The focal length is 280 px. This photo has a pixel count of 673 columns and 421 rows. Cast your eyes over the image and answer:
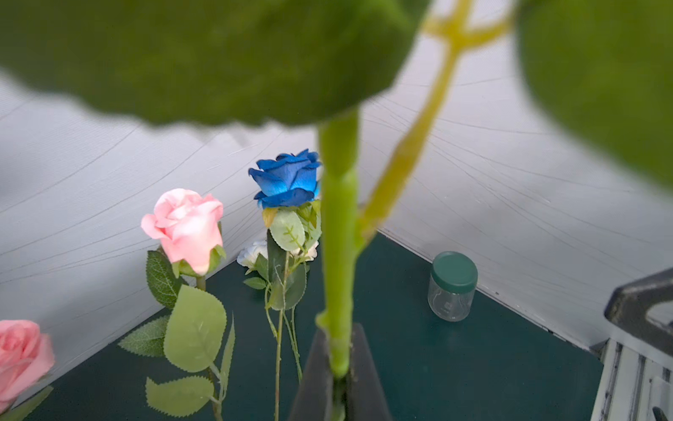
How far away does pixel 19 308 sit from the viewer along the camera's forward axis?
489mm

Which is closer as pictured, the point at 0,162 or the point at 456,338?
the point at 0,162

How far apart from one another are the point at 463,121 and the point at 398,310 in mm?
396

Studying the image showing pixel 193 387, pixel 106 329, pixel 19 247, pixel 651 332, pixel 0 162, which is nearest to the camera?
pixel 651 332

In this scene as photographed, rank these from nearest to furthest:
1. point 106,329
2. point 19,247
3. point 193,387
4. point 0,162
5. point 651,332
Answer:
point 651,332
point 193,387
point 0,162
point 19,247
point 106,329

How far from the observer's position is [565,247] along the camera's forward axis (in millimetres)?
530

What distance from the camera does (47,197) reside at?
0.451 m

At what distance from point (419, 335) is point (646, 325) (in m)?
0.506

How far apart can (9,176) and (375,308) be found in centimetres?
66.1

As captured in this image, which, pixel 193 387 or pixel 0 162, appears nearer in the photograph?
pixel 193 387

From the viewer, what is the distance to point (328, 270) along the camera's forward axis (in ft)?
0.276

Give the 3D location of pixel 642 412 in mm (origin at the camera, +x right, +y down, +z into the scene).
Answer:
(472, 289, 468)

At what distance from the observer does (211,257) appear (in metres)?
0.221

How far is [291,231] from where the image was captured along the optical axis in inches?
9.91

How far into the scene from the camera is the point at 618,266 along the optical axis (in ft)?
1.589

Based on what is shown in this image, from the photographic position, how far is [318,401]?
0.068m

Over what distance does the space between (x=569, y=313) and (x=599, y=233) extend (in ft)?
0.616

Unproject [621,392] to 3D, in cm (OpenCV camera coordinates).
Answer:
(46.3, 27.5, 49.0)

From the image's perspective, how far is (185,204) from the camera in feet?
0.716

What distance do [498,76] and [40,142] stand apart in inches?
29.10

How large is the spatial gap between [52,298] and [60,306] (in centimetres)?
2.3

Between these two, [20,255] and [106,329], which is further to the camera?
[106,329]

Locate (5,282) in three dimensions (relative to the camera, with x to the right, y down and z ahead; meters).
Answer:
(-0.528, 0.106, 0.460)
